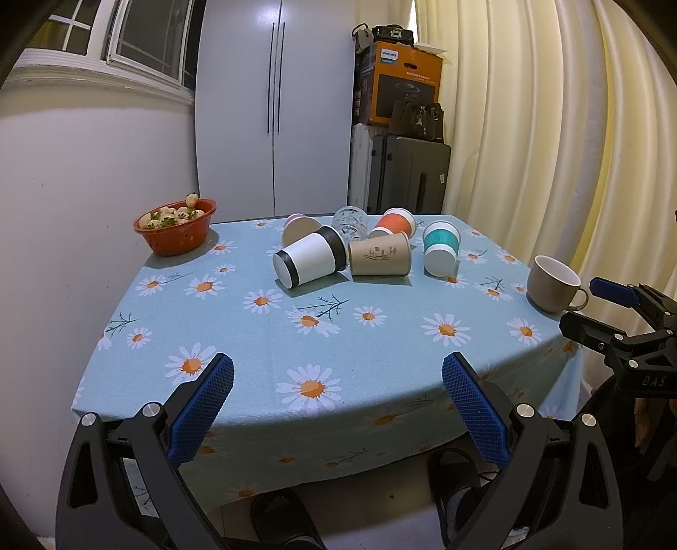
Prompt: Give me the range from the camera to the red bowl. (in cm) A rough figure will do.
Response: 41

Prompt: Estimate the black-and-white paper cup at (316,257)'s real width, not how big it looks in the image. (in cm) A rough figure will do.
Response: 6

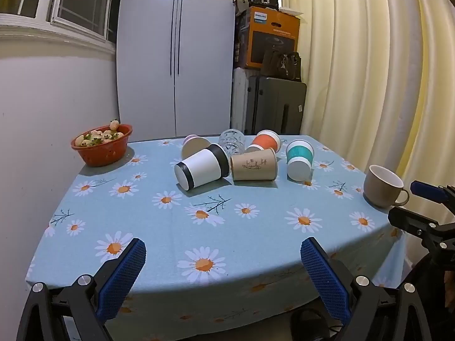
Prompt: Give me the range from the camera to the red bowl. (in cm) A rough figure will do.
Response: 41

